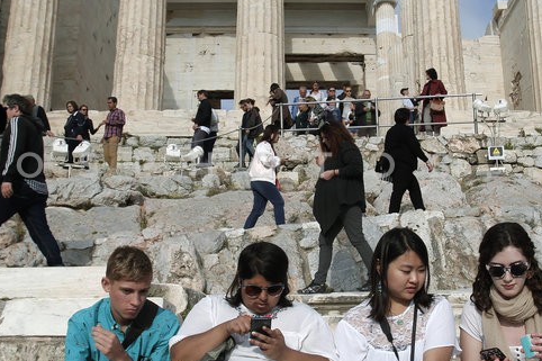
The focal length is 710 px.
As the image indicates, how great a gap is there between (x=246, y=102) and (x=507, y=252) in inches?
431

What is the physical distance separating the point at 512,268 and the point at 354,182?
2.84 meters

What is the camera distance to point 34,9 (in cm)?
1796

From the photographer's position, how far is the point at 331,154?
5.97m

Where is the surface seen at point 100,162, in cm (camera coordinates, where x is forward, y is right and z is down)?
(1346, -316, -34)

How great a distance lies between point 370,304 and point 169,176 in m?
8.41

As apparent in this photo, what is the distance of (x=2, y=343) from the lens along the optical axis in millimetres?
3736

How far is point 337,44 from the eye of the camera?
86.7 feet

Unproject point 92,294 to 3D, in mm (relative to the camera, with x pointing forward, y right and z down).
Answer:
(4097, -999, 639)

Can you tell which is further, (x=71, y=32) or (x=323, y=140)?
(x=71, y=32)

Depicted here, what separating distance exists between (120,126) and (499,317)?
11365 millimetres

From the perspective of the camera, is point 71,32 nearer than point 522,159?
No

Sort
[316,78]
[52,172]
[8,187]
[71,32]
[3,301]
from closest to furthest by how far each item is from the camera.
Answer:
[3,301] < [8,187] < [52,172] < [71,32] < [316,78]

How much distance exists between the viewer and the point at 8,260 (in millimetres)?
7743

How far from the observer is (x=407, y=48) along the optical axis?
71.9ft

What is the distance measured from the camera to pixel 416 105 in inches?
617

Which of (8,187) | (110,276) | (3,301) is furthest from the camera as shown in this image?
(8,187)

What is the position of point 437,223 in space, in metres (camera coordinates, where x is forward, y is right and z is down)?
(7.12, 1.70, 0.43)

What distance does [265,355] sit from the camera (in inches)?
120

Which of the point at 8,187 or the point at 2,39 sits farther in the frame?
the point at 2,39

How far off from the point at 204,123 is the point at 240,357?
1072 cm

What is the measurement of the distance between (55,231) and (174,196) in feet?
7.40

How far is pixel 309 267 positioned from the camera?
7.14m
